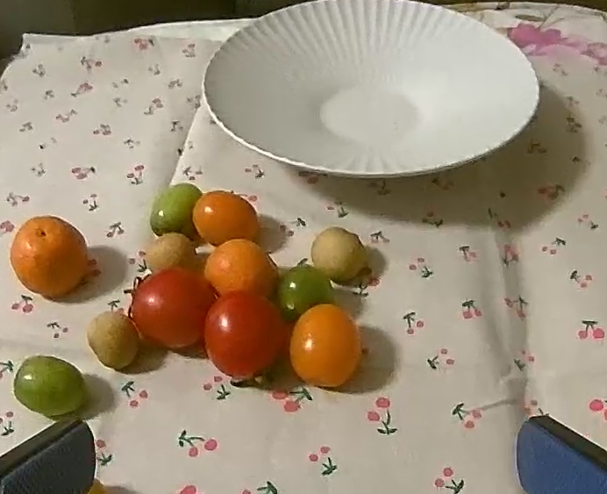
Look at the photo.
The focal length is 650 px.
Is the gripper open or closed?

The gripper is open.

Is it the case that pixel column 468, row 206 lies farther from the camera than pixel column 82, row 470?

yes

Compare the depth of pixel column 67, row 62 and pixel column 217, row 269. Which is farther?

pixel column 67, row 62

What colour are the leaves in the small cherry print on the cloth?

The leaves in the cherry print are green.

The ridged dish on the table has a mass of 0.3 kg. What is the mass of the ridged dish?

The ridged dish has a mass of 0.3 kg.

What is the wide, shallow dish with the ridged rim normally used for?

Holding or serving food

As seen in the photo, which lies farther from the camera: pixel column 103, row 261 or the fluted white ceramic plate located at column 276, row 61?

the fluted white ceramic plate located at column 276, row 61

